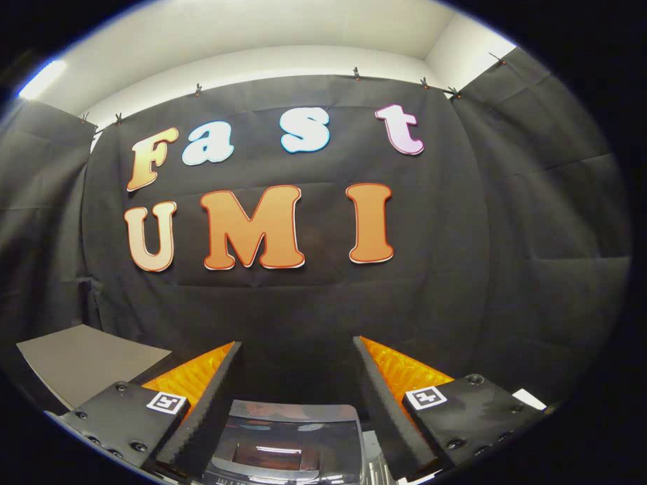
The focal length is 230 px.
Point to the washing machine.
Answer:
[288,446]

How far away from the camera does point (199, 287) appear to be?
76.5cm

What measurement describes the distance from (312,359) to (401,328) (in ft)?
1.23

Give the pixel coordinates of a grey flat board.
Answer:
(83, 361)

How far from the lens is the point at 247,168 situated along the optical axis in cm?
79.2

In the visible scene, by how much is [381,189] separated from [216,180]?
62.8 cm

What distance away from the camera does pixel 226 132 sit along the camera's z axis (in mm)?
805

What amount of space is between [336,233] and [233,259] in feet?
1.25

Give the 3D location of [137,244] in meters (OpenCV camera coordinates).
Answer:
(-0.803, 0.009, 0.747)

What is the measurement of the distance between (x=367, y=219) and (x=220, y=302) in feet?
2.13

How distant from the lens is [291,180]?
0.80 meters

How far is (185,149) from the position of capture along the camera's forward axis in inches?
30.82

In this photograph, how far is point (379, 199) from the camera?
0.81 m

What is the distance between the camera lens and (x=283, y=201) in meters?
0.78

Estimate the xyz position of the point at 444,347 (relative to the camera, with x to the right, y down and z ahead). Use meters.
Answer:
(0.570, 0.541, 0.819)

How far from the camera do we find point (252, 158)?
0.80 meters

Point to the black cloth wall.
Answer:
(291, 298)
